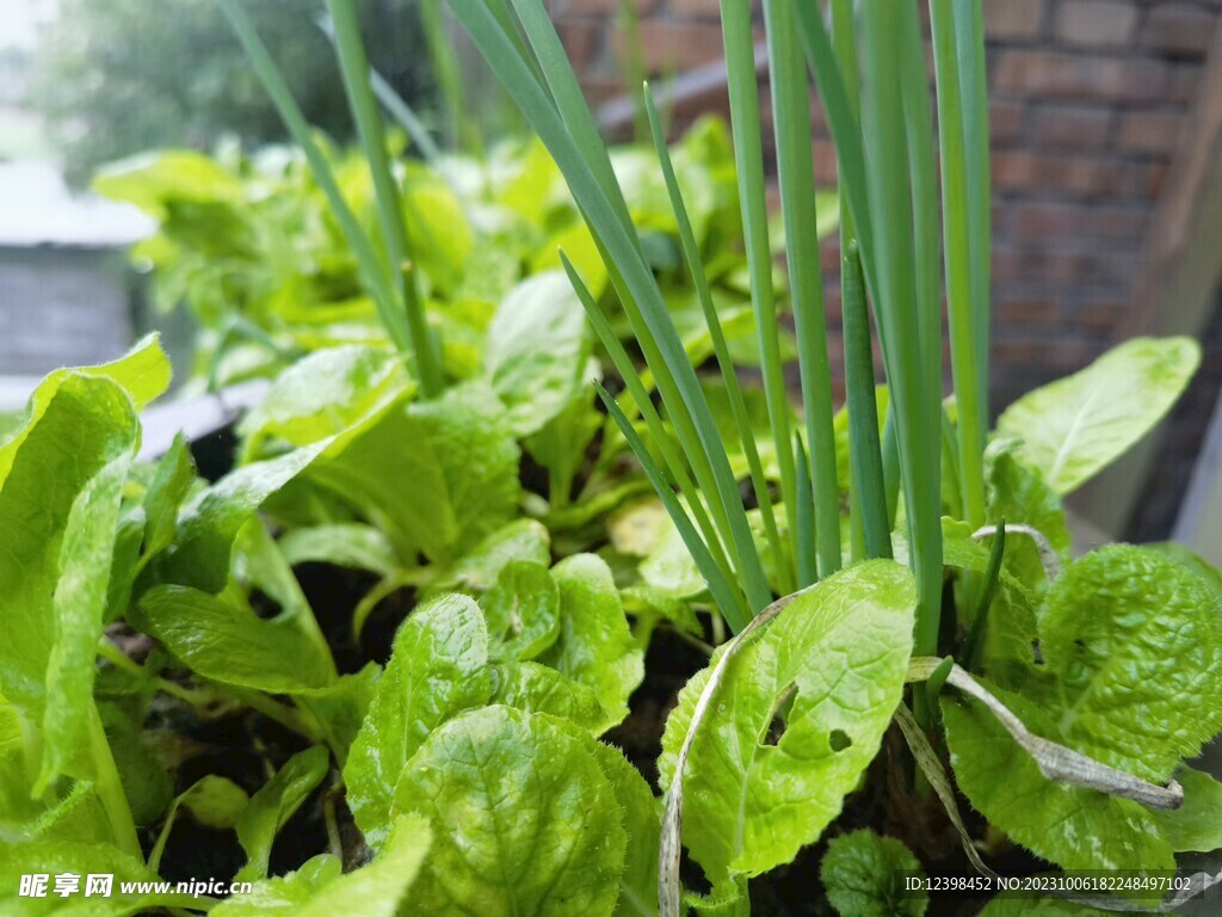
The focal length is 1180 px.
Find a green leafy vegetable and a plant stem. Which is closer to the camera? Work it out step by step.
Green leafy vegetable: at (815, 711), depth ≈ 27.0 cm
Plant stem: at (716, 339), depth ≈ 30.9 cm
Depths: 27.0 < 30.9
Answer: green leafy vegetable
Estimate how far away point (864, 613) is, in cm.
26.7
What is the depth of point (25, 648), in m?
0.302
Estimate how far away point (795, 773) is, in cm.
27.2
